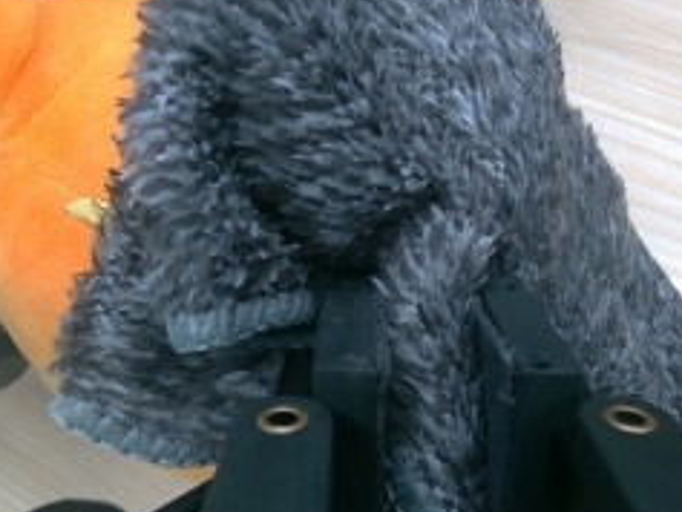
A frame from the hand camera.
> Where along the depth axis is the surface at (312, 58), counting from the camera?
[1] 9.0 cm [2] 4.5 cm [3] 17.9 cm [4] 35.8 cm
1
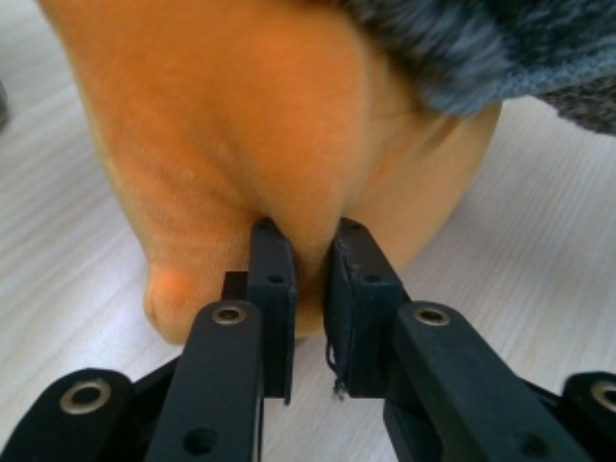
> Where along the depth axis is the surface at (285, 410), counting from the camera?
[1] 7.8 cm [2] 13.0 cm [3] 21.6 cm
2
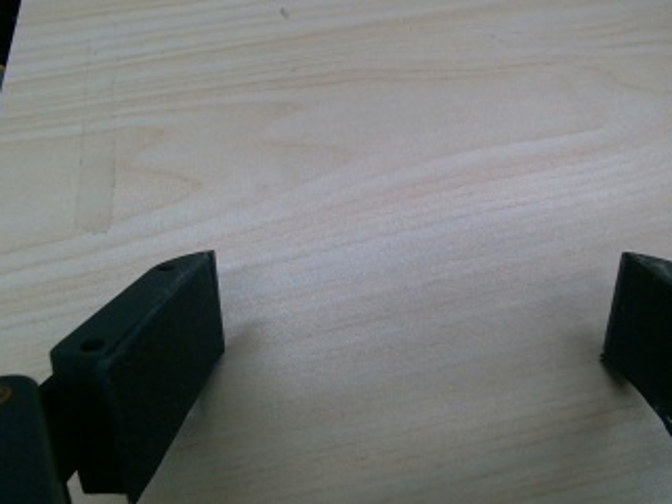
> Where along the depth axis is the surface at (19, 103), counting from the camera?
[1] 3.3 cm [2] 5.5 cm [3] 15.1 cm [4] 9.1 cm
3
